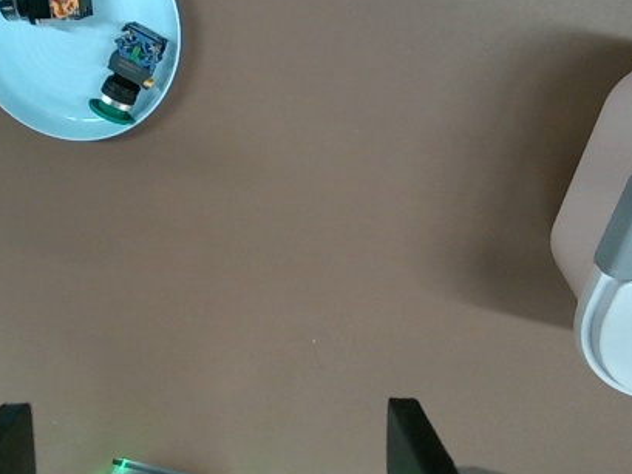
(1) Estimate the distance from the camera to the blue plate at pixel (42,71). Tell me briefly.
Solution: 51.3 cm, roughly.
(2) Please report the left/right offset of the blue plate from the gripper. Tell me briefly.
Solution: It's 17.1 cm left.
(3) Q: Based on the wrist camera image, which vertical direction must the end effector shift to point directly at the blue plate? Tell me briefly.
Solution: Up, toward the blue plate.
